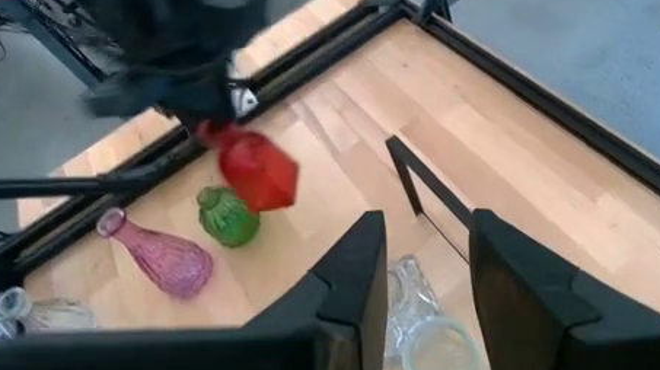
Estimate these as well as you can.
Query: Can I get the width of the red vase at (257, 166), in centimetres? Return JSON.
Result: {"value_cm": 5.3}
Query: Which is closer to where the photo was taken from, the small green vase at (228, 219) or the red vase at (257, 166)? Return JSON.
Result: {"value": "red vase"}
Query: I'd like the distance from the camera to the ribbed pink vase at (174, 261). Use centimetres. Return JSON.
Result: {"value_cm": 55.7}
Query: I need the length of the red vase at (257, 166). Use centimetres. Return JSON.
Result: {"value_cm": 9.7}
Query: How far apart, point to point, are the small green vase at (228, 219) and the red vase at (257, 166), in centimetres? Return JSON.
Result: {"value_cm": 18.0}
